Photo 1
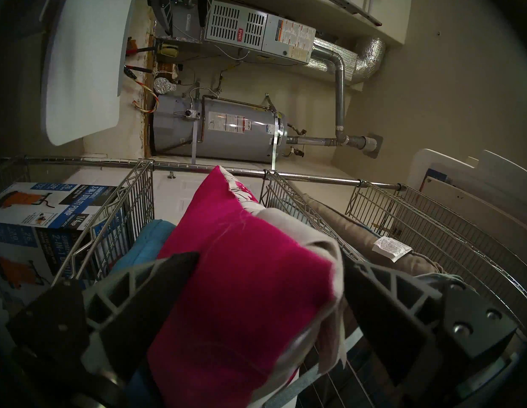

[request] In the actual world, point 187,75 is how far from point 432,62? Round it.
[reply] Around 2.6 m.
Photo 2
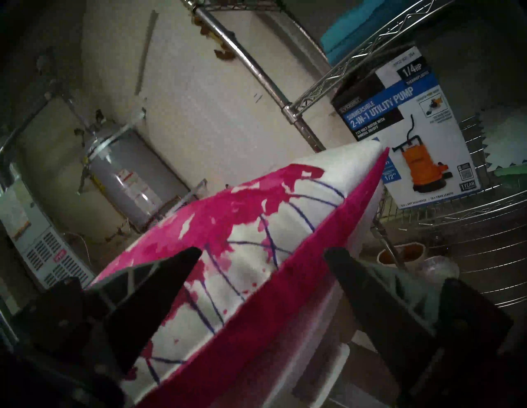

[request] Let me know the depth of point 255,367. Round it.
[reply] Around 0.2 m.
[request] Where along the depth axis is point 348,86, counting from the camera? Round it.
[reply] Around 0.4 m.
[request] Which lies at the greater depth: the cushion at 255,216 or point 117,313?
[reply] The cushion at 255,216.
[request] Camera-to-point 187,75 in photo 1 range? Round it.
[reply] Around 2.1 m.
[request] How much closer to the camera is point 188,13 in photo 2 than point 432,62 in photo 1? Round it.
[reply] 0.8 m.
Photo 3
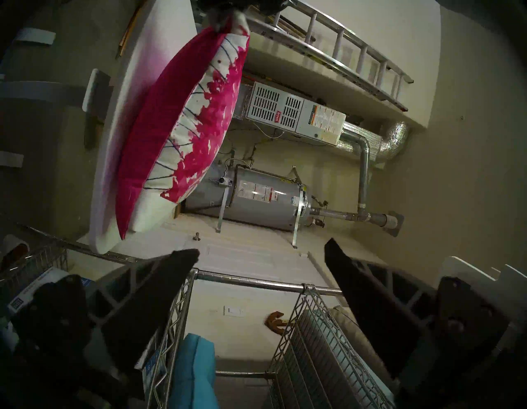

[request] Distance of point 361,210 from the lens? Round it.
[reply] Around 2.3 m.
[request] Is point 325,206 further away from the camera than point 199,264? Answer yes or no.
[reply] Yes.
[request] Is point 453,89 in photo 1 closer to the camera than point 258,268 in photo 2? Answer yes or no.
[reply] No.
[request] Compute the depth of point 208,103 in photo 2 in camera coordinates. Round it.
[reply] Around 1.2 m.
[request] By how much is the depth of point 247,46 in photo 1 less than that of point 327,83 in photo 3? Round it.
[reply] 0.3 m.
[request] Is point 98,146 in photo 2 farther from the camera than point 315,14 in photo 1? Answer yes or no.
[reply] No.
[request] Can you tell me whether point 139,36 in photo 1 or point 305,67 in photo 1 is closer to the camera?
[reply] Point 139,36 in photo 1.
